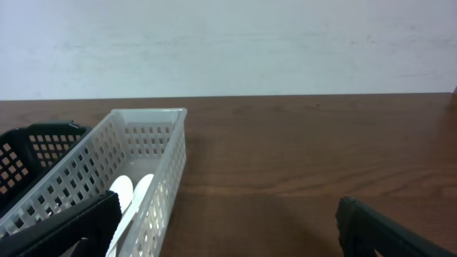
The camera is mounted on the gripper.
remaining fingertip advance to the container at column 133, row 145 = 26.3 centimeters
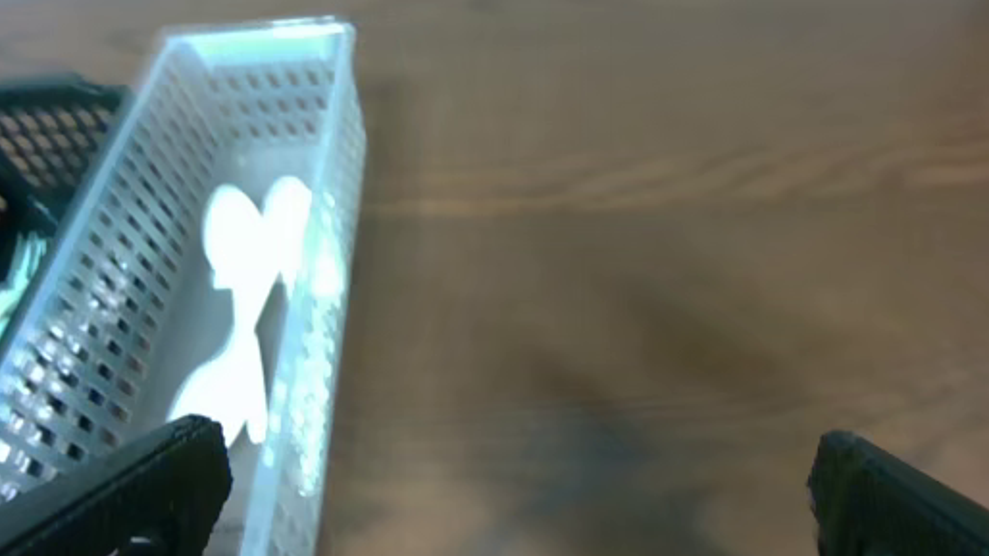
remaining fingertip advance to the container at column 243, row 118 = 35.7 centimeters
